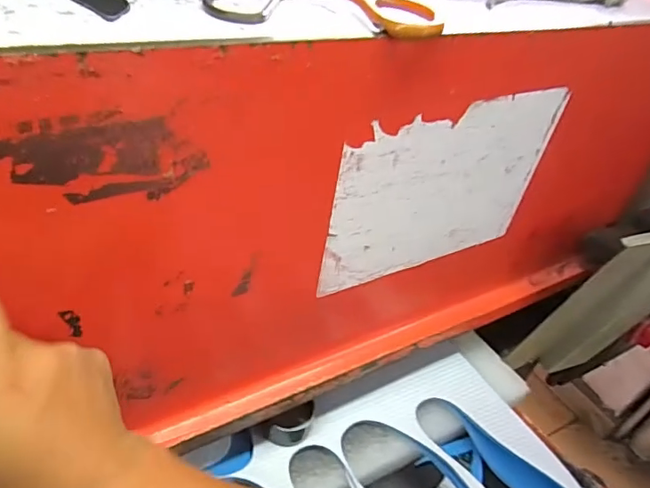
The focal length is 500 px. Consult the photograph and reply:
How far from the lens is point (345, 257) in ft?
1.41

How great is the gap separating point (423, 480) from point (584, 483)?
18.9 cm

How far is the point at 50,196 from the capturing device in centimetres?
25.8

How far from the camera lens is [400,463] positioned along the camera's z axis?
54.9 cm

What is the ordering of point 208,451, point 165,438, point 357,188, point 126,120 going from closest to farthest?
1. point 126,120
2. point 357,188
3. point 165,438
4. point 208,451

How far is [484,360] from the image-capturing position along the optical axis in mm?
669

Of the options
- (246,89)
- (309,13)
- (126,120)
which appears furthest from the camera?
(309,13)

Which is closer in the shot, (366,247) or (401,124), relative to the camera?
(401,124)

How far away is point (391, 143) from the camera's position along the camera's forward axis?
1.237 ft

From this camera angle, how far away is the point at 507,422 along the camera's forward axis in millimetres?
588

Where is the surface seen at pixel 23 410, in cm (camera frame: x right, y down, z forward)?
(-14.3, 7.9, 22.9)

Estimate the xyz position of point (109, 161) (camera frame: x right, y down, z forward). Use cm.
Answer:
(-11.6, -4.5, 26.5)

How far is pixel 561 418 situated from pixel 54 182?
2143mm

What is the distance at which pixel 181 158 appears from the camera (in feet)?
0.94

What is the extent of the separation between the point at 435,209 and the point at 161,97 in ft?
0.92

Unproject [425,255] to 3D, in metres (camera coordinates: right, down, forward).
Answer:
(0.098, 0.011, 0.498)

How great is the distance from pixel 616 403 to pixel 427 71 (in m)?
1.86

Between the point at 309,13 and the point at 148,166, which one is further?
the point at 309,13

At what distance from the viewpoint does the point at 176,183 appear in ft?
0.97

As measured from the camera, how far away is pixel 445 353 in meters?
0.66

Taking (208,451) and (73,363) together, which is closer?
(73,363)

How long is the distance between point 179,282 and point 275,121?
0.426ft

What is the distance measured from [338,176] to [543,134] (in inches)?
9.12
